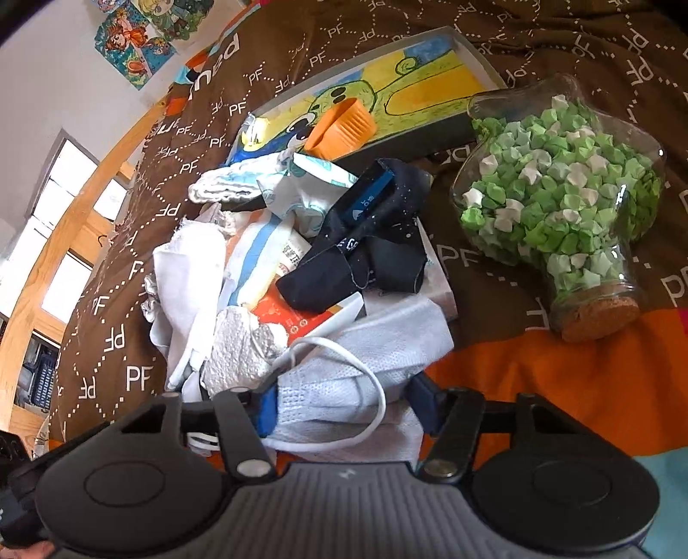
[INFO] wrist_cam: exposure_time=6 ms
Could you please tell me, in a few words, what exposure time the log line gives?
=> 6 ms
How far does the camera sit from the grey face mask near <366, 366>?
=> Estimated at 122 mm.
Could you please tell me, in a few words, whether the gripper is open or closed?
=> Open, with its fingers apart
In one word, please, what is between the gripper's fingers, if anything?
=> Mask
Which is the more faraway one, the flat picture box near <430, 82> or the dark blue garment near <366, 254>?
=> I'd go with the flat picture box.
distance from camera to the orange clip near <342, 127>?
=> 298 mm from the camera.
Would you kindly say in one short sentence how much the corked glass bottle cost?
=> I'm afraid I can't tell its price from the photo.
